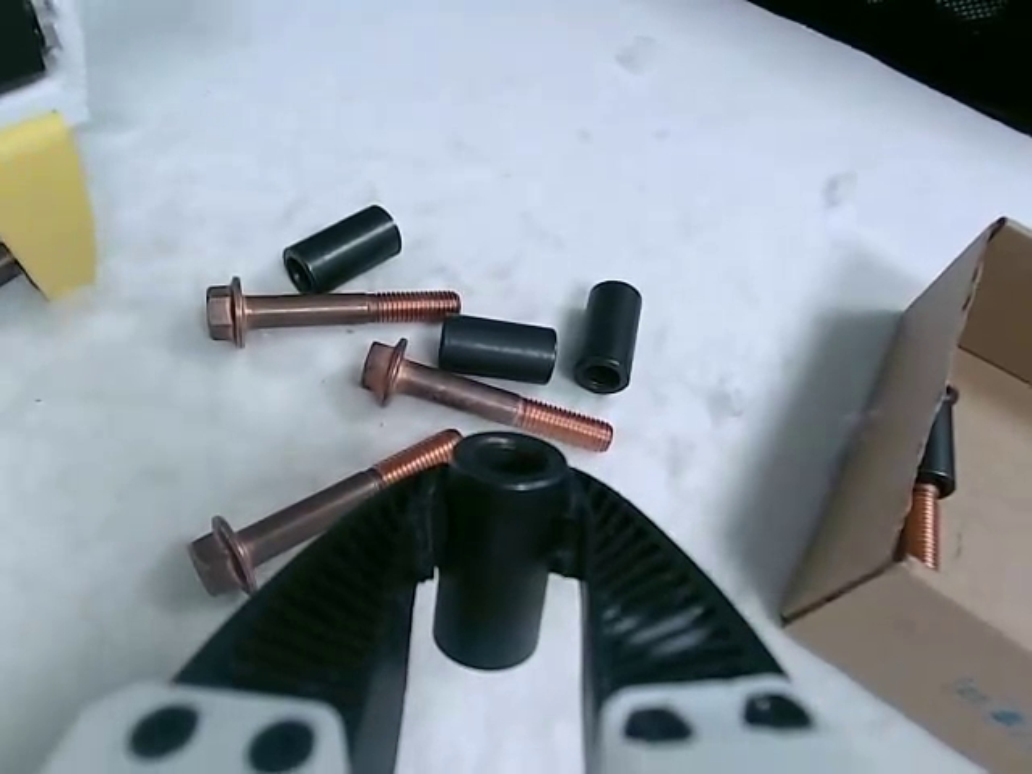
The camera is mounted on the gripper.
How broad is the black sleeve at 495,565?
0.7 inches

